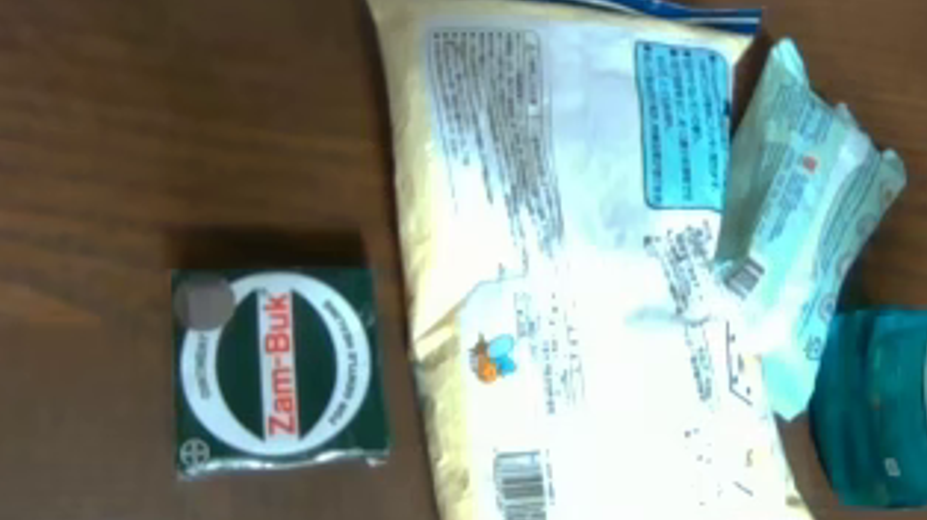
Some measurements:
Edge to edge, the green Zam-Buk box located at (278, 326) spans 58 millimetres.
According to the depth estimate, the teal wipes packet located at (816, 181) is 360 millimetres from the camera.
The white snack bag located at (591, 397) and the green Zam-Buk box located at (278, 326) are 99 millimetres apart.
